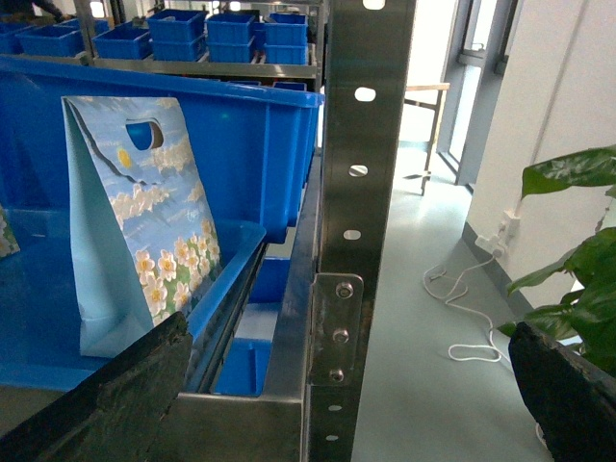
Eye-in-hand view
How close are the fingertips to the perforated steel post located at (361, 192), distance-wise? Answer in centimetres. 16.8
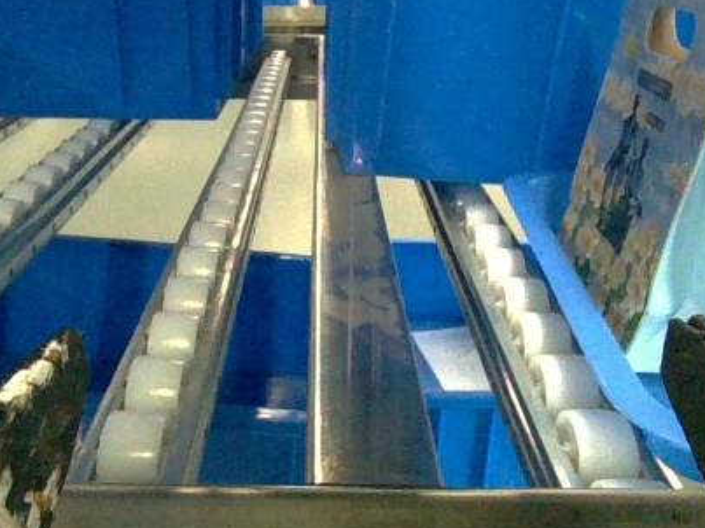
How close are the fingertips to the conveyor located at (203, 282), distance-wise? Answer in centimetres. 28.8
